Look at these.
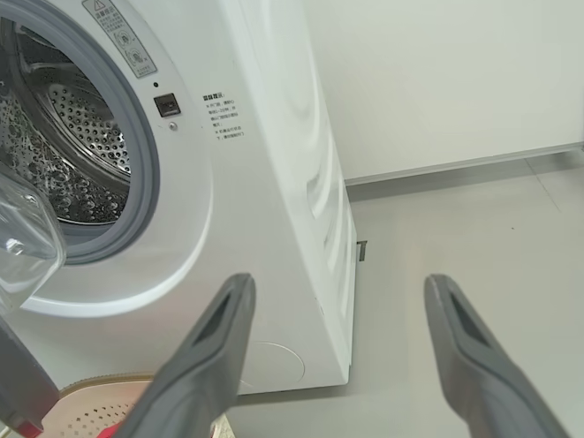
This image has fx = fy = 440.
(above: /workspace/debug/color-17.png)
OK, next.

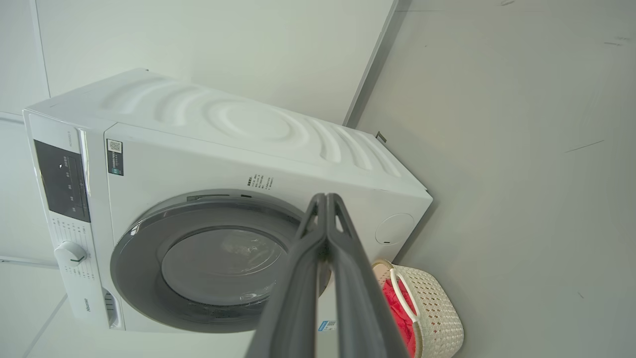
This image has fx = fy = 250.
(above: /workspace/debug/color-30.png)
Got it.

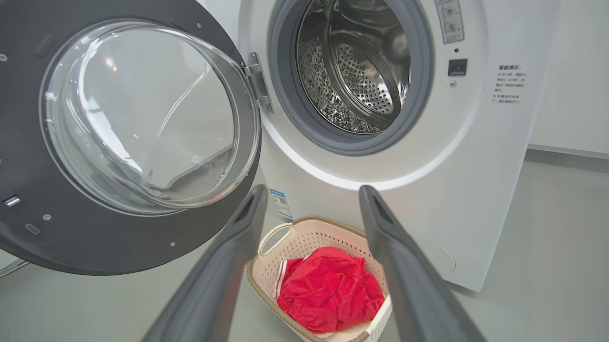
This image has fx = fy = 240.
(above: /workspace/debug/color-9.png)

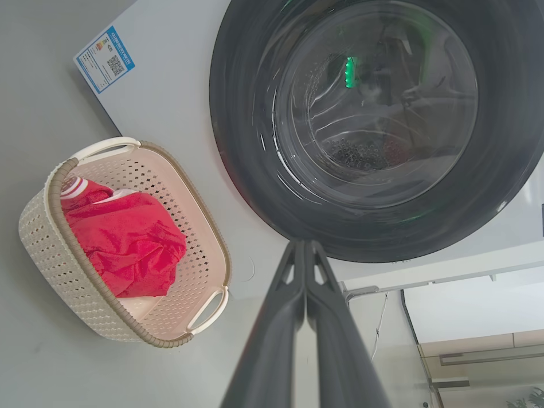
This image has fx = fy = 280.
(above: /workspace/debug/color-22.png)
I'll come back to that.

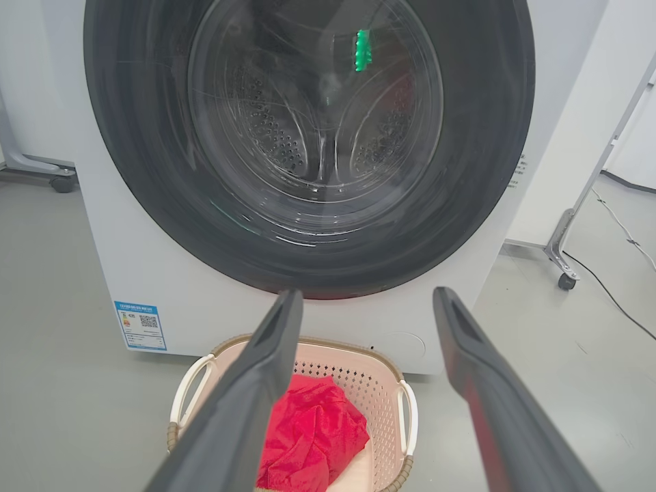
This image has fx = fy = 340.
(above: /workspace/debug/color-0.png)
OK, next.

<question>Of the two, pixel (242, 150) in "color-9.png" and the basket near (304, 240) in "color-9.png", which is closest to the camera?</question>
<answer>Pixel (242, 150) in "color-9.png".</answer>
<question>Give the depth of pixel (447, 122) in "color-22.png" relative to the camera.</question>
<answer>~38.5 cm.</answer>
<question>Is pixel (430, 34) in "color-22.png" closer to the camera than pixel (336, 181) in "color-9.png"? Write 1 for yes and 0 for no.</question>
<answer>1</answer>
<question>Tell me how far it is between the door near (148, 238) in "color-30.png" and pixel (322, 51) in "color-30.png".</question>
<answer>~87.6 cm.</answer>
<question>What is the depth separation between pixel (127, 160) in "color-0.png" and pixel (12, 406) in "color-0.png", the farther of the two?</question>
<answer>~8.7 cm.</answer>
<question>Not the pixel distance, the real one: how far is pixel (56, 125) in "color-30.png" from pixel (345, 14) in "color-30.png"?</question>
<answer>~92.3 cm.</answer>
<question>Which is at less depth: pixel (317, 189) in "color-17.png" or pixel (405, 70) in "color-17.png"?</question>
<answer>Pixel (317, 189) in "color-17.png".</answer>
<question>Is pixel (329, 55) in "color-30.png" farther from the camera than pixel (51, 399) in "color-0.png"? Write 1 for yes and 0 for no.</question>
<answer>1</answer>
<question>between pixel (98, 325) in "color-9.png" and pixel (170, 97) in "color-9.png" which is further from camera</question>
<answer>Pixel (98, 325) in "color-9.png".</answer>
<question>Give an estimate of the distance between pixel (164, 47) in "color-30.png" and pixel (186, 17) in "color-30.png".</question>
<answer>~13.6 cm.</answer>
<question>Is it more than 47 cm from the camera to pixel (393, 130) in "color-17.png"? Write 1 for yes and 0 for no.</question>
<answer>1</answer>
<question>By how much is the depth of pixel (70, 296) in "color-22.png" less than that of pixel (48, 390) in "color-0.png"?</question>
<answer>12.2 cm.</answer>
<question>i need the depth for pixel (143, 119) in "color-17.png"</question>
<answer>~50.0 cm.</answer>
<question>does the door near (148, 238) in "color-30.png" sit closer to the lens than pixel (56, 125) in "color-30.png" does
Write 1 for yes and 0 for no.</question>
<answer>0</answer>
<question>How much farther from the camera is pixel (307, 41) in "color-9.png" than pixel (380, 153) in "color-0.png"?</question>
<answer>8.7 cm.</answer>
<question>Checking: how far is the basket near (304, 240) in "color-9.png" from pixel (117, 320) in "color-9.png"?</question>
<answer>~58.8 cm.</answer>
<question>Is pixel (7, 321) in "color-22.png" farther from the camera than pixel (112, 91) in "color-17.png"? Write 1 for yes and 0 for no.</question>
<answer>0</answer>
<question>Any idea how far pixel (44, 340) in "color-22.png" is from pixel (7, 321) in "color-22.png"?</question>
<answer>~5.5 cm.</answer>
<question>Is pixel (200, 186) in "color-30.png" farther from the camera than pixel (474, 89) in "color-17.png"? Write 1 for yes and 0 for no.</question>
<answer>0</answer>
